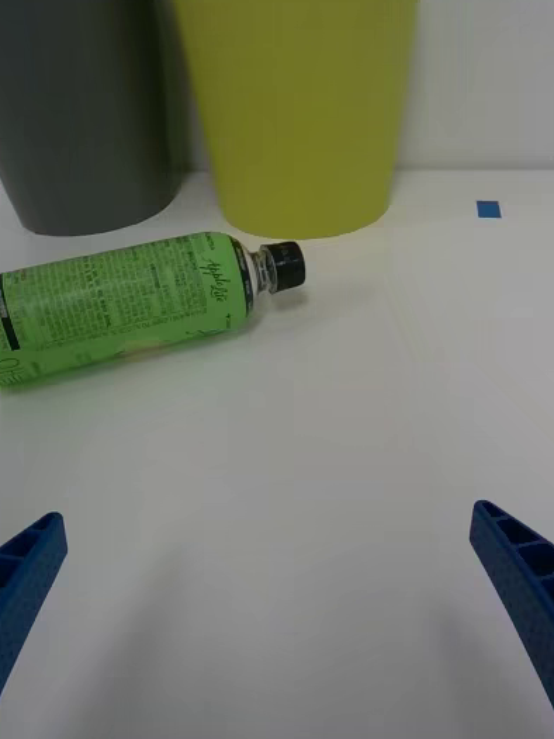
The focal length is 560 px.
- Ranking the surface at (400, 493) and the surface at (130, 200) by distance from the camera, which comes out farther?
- The surface at (130, 200).
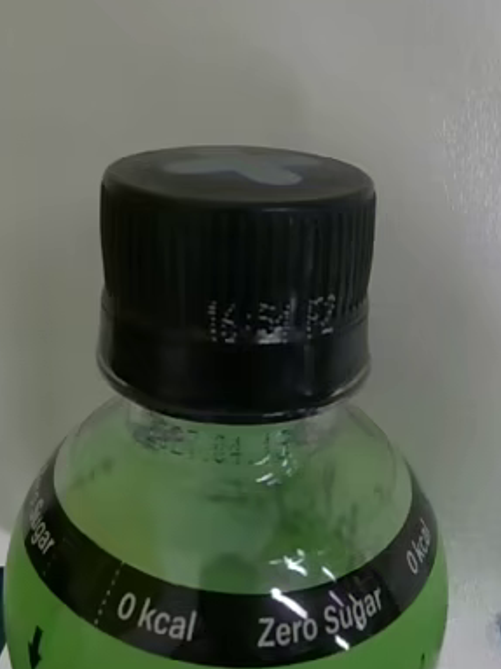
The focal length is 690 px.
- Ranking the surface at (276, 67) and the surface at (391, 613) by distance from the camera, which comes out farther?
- The surface at (276, 67).
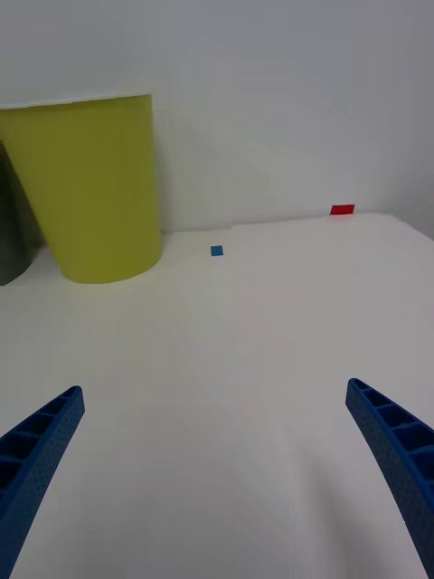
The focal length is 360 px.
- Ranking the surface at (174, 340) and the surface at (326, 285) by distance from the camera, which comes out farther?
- The surface at (326, 285).
